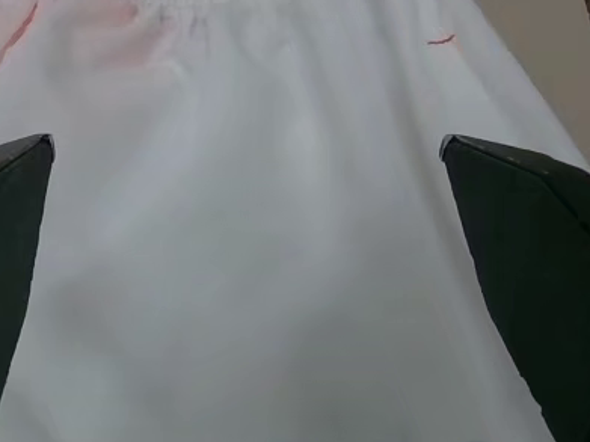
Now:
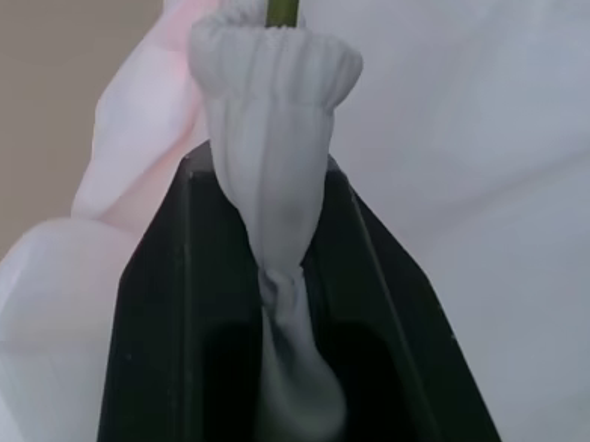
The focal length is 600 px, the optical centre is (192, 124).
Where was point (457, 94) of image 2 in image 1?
[251, 213]
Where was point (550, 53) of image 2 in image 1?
[384, 193]
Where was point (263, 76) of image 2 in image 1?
moved
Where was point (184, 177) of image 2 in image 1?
on the gripper
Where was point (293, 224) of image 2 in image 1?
moved
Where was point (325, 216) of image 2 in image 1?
on the gripper
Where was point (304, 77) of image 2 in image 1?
moved
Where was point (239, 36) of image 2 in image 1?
moved
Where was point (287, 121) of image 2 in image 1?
moved
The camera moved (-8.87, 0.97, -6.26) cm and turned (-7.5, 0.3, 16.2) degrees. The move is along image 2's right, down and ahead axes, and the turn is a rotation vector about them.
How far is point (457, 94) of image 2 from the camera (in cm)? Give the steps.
In image 1: (251, 213)
Lens distortion: small
With the camera's turn undone = (251, 213) rotated by (7.5, -0.3, -16.2) degrees = (259, 116)
Parallax in x = 259 - 457 = -198 px
Pixels from centre = 259 - 192 = 67 px
Depth = (focal length * move right - pixels from centre * move ahead) / parallax = (600 * (-8.87) - 67 * (-6.26)) / (-198) = (-5322 - (-419.42)) / (-198) = -4902.58 / (-198) = 24.8 cm
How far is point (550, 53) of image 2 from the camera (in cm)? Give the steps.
In image 1: (384, 193)
Lens distortion: small
With the camera's turn undone = (384, 193) rotated by (7.5, -0.3, -16.2) degrees = (381, 60)
Parallax in x = 381 - 550 = -169 px
Pixels from centre = 381 - 192 = 189 px
Depth = (focal length * move right - pixels from centre * move ahead) / parallax = (600 * (-8.87) - 189 * (-6.26)) / (-169) = (-5322 - (-1183.14)) / (-169) = -4138.86 / (-169) = 24.5 cm
